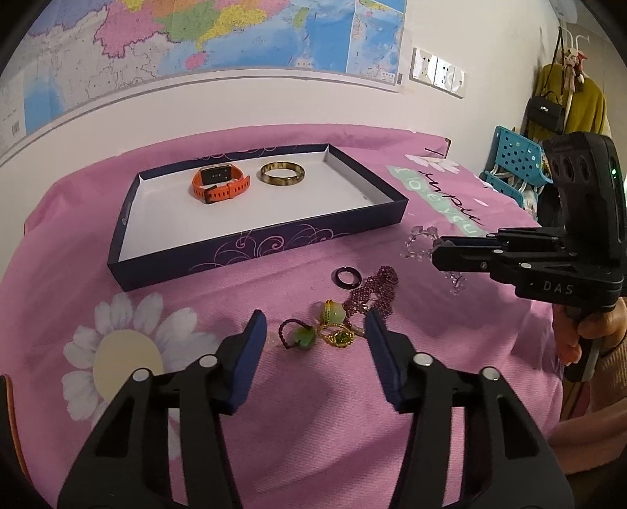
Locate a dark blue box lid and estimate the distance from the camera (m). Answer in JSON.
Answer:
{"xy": [251, 247], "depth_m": 0.193}

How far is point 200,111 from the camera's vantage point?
0.32m

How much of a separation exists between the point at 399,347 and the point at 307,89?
0.45 metres

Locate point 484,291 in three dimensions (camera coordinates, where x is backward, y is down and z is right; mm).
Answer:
(-200, 39, 172)

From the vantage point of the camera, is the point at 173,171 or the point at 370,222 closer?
the point at 370,222

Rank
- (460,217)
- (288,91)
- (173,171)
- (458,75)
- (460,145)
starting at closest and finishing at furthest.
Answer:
(173,171), (460,217), (288,91), (458,75), (460,145)

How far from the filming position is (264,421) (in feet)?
0.36

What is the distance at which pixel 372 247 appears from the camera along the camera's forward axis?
231 mm

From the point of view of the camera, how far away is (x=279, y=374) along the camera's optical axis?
13.3cm

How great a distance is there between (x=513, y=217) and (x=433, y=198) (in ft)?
0.65

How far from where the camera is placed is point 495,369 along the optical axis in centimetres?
6.0

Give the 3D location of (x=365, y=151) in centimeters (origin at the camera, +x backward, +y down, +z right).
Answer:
(-41.7, -19.0, 9.4)

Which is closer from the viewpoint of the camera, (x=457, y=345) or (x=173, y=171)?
(x=457, y=345)

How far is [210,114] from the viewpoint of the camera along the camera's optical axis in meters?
0.33

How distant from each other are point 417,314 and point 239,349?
14.5 centimetres

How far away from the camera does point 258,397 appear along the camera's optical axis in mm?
120

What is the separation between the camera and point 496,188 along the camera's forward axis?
0.78 metres

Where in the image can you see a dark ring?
(347, 277)

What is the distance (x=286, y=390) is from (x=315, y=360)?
1.07 inches

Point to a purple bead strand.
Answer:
(378, 288)

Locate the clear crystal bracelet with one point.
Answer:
(419, 243)

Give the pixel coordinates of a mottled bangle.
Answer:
(282, 174)

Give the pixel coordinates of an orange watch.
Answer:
(220,183)
